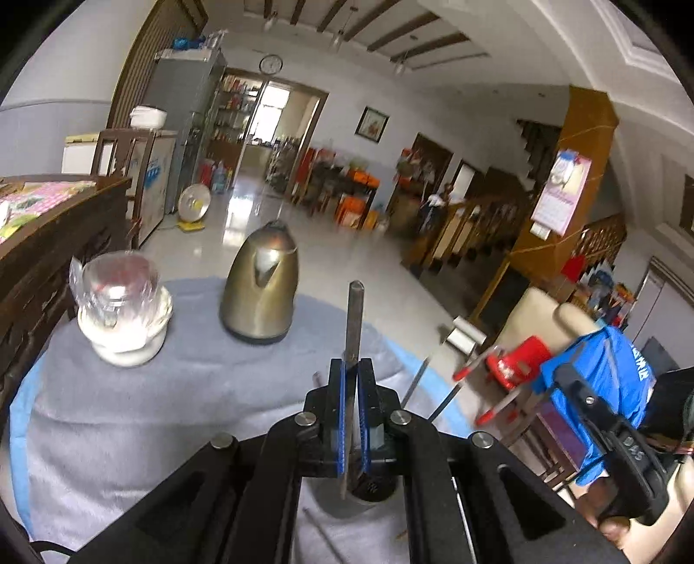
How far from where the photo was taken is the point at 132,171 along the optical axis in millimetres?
920

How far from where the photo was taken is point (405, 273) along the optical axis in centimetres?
310.2

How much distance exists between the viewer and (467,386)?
1.63m

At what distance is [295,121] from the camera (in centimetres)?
370.7

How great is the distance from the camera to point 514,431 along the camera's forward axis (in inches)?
38.00

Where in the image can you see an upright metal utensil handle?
[355, 321]

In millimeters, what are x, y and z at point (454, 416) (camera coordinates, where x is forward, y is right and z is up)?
(489, 229, -250)

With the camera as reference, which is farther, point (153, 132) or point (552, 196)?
point (552, 196)

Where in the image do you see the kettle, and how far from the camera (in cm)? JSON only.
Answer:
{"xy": [260, 291], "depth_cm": 44.6}

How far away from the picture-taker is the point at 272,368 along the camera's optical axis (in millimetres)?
463

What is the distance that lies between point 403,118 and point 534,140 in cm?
246.0

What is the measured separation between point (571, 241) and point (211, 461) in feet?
8.00

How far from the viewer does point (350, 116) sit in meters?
3.66

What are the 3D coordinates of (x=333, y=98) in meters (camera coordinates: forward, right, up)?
(3.416, -0.193, 3.200)

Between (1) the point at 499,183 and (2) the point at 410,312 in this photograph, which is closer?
(2) the point at 410,312

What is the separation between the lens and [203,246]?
77.78 inches

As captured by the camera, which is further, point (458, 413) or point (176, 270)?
point (176, 270)

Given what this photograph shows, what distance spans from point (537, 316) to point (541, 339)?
0.16 meters

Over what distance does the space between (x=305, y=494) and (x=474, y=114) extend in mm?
5595
